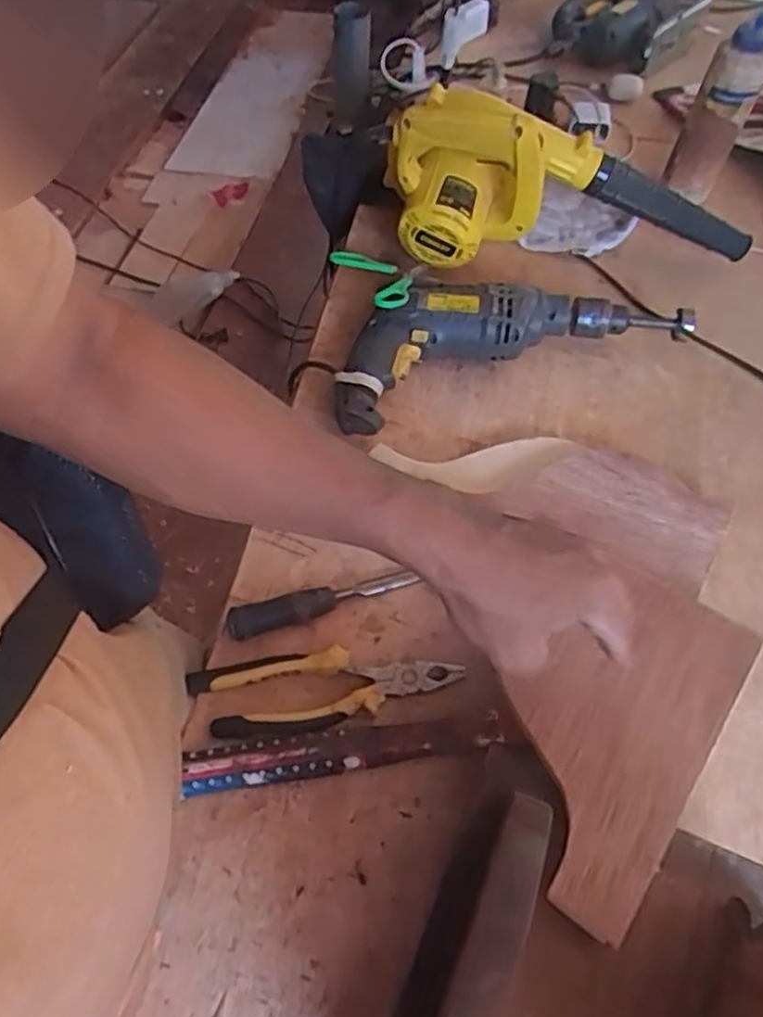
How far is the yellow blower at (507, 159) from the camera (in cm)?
78.0
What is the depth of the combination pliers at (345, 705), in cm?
56.6
